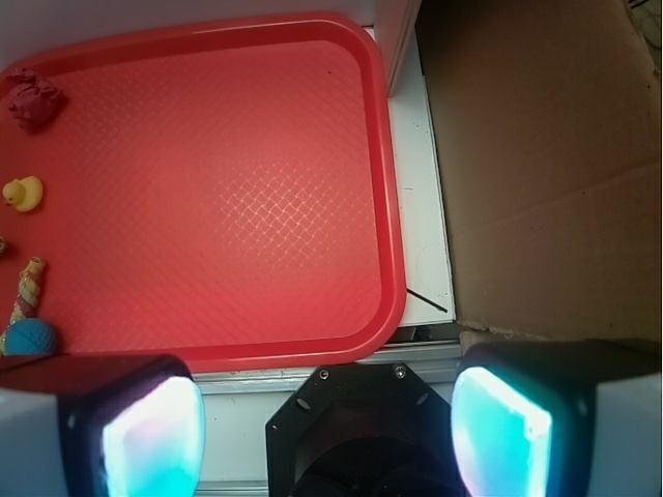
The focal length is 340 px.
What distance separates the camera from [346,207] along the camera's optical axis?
0.977ft

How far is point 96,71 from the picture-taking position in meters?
0.316

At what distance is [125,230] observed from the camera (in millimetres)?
300

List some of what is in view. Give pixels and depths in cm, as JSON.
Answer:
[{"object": "tray", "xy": [228, 185], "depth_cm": 30.2}, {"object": "duck", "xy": [23, 192], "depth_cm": 28.7}]

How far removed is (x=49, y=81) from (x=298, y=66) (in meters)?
0.238

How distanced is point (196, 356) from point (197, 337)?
0.017m

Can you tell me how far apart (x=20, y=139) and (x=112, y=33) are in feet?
0.457

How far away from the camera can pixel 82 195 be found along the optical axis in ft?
0.999

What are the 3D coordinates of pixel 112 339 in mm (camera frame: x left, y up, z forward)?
(178, -75, 291)

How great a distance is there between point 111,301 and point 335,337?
19.9 cm

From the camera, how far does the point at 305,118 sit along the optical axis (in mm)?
307

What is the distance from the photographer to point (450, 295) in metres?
0.294

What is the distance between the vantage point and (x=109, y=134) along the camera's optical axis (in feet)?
1.016

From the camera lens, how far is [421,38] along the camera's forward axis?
304 millimetres

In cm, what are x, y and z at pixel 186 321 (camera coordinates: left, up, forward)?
(11.0, -5.9, 29.2)
